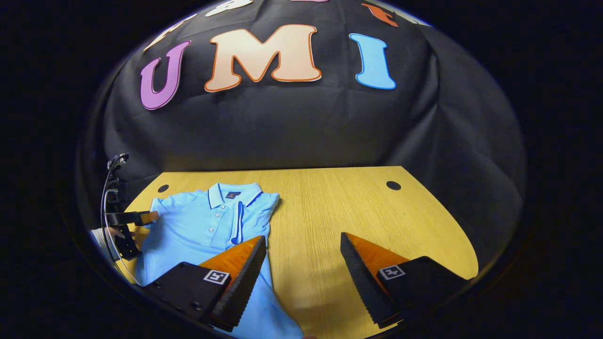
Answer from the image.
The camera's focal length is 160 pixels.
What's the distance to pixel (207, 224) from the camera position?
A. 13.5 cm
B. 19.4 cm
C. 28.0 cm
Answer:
C.
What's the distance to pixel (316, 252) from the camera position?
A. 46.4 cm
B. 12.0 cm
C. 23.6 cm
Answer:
C.
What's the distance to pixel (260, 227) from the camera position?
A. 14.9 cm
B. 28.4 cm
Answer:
B.
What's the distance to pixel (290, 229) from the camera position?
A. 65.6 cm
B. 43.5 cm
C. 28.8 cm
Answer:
C.
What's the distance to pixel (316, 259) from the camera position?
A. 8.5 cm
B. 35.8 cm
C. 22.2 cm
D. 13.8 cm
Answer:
C.
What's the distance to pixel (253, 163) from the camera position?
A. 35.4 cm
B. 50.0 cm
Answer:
B.
